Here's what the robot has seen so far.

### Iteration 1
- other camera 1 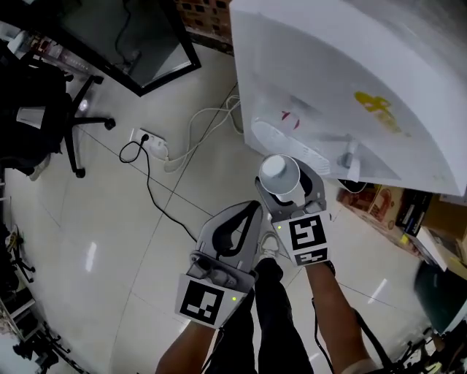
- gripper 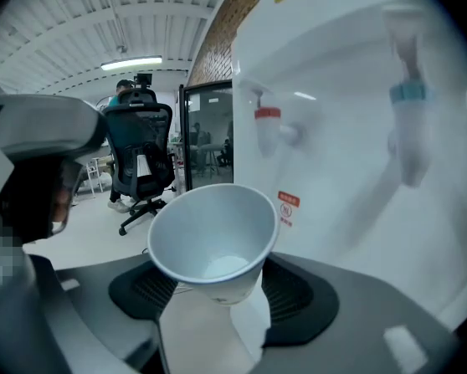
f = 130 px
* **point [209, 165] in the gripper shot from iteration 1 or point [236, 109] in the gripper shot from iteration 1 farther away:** point [209, 165] in the gripper shot from iteration 1
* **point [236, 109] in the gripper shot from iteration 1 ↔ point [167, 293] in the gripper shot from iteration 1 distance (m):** 0.225

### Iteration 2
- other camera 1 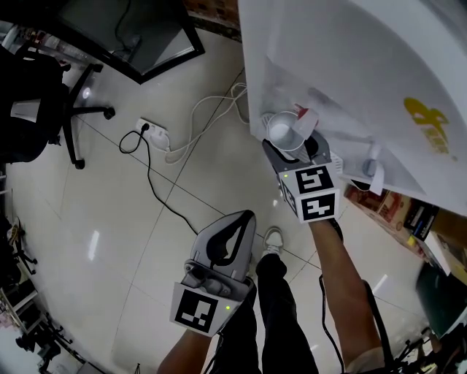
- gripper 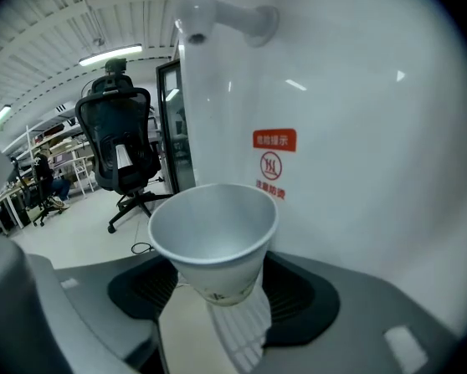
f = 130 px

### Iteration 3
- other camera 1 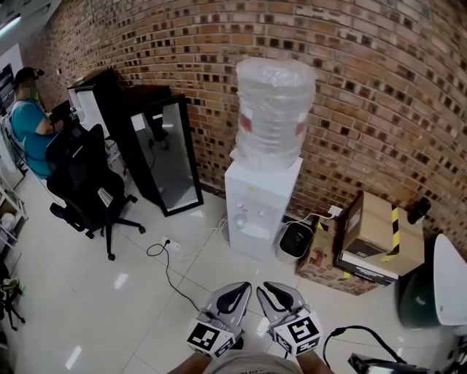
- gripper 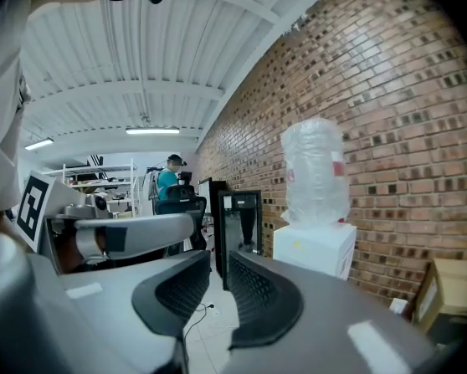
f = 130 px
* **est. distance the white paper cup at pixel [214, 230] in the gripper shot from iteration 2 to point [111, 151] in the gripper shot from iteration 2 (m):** 0.949
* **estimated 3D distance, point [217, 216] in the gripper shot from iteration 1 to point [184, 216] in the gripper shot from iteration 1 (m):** 0.026
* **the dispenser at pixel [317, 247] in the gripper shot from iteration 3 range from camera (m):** 0.362
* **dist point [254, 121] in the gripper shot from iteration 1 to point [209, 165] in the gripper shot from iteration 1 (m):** 0.621
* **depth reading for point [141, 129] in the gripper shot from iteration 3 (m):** 2.050
